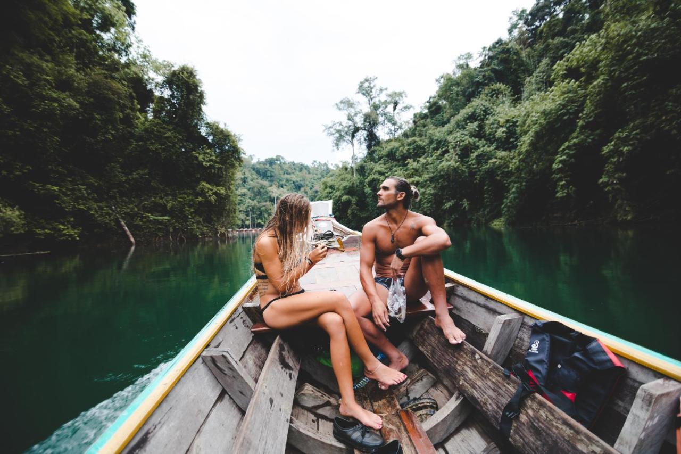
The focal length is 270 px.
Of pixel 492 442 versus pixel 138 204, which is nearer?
pixel 492 442

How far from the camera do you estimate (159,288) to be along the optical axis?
21.0 feet

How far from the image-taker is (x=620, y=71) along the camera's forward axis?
7.07m

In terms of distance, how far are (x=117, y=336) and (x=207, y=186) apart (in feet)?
49.5

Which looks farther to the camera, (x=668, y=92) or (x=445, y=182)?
(x=445, y=182)

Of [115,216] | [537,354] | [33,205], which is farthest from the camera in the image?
[115,216]

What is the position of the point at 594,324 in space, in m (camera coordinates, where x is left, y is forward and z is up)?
(-3.23, 3.44, -1.24)

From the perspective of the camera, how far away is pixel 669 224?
8.23 metres

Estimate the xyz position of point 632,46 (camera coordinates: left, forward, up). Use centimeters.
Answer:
(-717, 662, 444)

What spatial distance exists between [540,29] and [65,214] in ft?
107

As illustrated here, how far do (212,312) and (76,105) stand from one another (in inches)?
509

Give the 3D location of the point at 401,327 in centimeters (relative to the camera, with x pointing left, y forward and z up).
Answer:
(-45, 196, -73)

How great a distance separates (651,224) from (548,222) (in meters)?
4.49

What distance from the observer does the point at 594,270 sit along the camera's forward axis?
543 centimetres

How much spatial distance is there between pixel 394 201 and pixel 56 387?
3.94m

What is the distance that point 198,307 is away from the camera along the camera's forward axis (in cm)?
513

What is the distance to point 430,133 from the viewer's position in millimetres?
20609

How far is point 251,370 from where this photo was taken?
1.55 m

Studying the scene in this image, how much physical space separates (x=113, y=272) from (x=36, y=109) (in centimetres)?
768

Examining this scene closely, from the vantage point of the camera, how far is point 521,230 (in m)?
13.1

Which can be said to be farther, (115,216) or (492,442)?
(115,216)

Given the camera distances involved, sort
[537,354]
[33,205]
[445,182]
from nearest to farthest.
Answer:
[537,354]
[33,205]
[445,182]

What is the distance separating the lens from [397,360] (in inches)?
68.4
